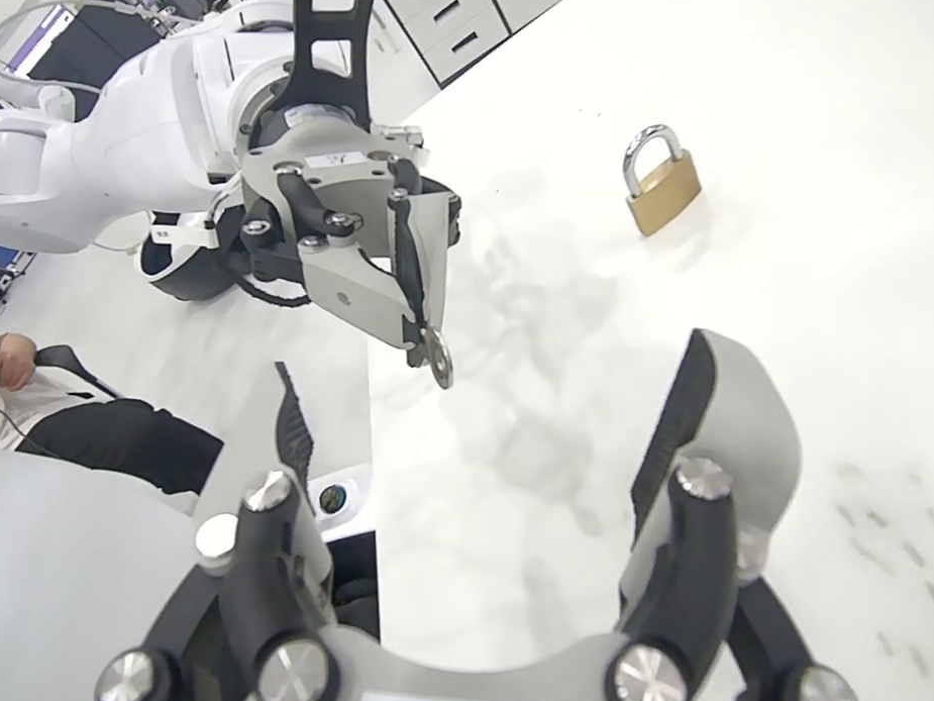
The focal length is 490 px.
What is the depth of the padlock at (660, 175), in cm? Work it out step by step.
Real span ≈ 4.1 cm
Edges: (628, 190), (692, 162)
Span in the image = √((692 − 628)² + (190 − 162)²) = 70 px
Distance from the camera = focal length × real span ÷ span in the image = 490 × 4.1 ÷ 70 = 28.7 cm
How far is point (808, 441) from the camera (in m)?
0.200
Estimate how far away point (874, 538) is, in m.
0.172
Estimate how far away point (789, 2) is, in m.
0.331
